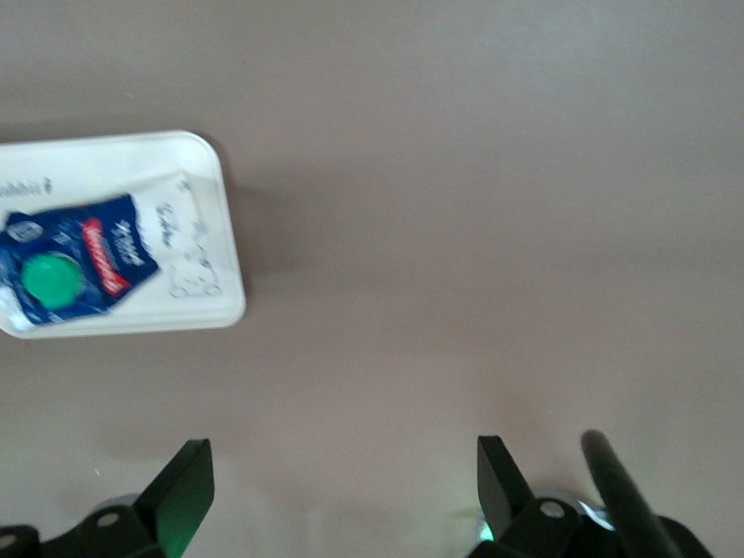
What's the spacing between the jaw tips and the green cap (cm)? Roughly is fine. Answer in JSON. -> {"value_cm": 25}
